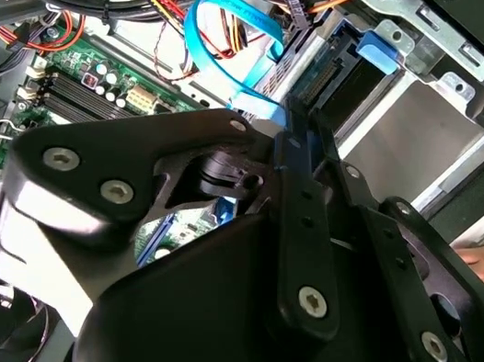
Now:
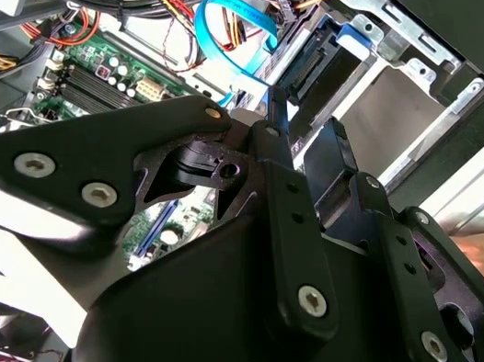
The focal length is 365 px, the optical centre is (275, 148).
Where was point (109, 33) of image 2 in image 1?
[97, 37]
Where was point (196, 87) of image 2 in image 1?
[193, 97]
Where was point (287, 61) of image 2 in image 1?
[297, 72]
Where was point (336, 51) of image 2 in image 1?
[356, 63]
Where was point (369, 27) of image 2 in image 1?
[397, 35]
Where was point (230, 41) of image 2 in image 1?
[229, 47]
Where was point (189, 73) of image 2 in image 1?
[184, 82]
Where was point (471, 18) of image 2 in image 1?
out of view
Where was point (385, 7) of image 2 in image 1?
[419, 12]
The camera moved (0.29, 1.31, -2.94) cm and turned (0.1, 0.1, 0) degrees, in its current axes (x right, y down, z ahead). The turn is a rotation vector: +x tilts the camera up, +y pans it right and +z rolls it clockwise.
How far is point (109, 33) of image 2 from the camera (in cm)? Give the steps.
Match in image 1: (97, 37)
Lens distortion: small
Without the rotation = (97, 37) rotated by (-0.1, -0.1, 0) degrees = (96, 38)
Disparity in x = 96 - 109 = -13 px
Pixels from centre = 96 - 275 = -179 px
Depth = (focal length × move right - pixels from centre × move ahead) / disparity = (365 × 0.29 - (-179) × (-2.94)) / (-13) = (105.85 - 526.26) / (-13) = -420.41 / (-13) = 32.3 cm
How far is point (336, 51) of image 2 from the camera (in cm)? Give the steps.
Match in image 1: (356, 63)
Lens distortion: small
Without the rotation = (356, 63) rotated by (-0.1, -0.1, 0) degrees = (355, 64)
Disparity in x = 355 - 336 = 19 px
Pixels from centre = 355 - 275 = 80 px
Depth = (focal length × move right - pixels from centre × move ahead) / disparity = (365 × 0.29 - 80 × (-2.94)) / 19 = (105.85 - (-235.2)) / 19 = 341.05 / 19 = 17.9 cm
